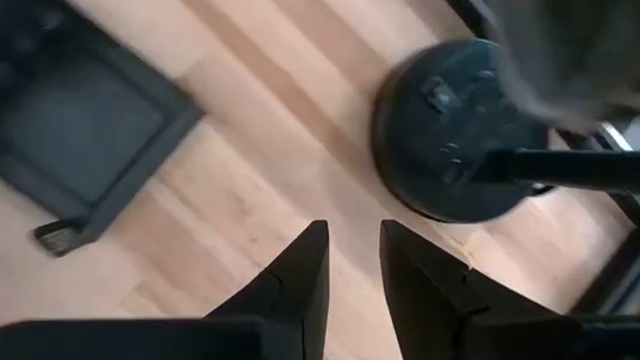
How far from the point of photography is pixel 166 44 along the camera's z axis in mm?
238

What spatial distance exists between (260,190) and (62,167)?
11.7 centimetres

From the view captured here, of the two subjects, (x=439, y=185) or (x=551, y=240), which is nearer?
(x=439, y=185)

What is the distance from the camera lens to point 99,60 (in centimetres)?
22.9

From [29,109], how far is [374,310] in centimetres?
25.3

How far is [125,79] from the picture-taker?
0.233 meters

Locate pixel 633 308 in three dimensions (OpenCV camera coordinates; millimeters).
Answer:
(255, 104, 314)

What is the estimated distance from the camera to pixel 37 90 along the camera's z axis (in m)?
0.223

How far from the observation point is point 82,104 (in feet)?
0.749

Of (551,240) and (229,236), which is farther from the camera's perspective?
(551,240)

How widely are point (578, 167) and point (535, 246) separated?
126 mm

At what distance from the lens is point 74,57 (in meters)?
0.226

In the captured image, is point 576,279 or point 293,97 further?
point 576,279

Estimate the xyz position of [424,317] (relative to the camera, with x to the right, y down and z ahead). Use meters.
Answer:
(0.020, 0.026, 0.073)

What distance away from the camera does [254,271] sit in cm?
25.6

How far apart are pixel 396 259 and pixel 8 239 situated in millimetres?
242

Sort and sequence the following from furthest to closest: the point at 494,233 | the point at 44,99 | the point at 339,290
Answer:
1. the point at 494,233
2. the point at 339,290
3. the point at 44,99

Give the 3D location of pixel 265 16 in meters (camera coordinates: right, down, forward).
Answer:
(-0.036, -0.107, 0.250)

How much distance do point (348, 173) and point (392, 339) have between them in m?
0.125

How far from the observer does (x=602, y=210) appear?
312 mm

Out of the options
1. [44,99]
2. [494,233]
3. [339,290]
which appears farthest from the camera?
[494,233]

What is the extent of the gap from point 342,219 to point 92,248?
0.157 m

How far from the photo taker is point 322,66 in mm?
259
